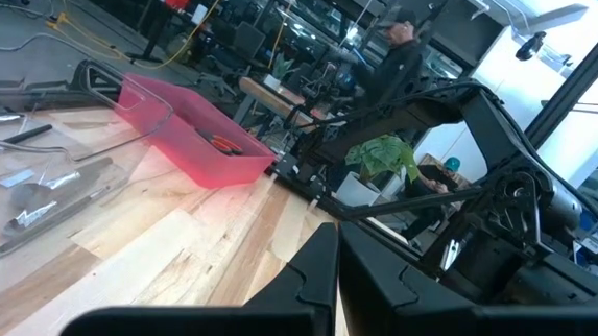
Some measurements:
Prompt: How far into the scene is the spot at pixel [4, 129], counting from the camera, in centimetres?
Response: 39.1 centimetres or so.

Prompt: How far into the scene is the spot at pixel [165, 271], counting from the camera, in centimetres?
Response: 34.1 centimetres or so.

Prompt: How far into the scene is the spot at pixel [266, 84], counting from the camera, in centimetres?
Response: 202.4 centimetres or so.

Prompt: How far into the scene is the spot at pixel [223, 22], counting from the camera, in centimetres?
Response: 375.8 centimetres or so.

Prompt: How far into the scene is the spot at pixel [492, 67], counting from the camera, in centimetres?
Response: 371.8 centimetres or so.

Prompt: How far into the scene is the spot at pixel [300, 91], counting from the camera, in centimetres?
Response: 223.3 centimetres or so.

